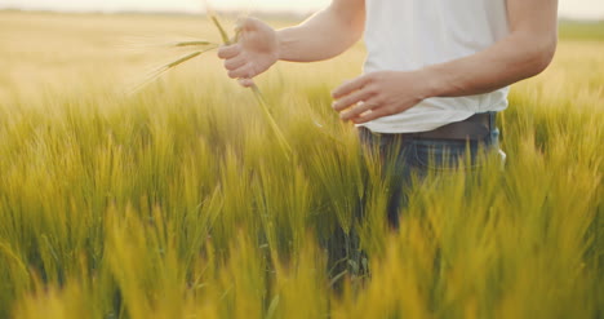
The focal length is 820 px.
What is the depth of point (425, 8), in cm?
204.2
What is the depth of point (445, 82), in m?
1.862
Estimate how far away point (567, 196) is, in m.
1.464
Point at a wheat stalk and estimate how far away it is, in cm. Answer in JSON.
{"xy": [254, 89], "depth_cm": 188.9}
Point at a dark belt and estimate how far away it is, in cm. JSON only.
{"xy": [460, 129], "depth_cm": 203.9}
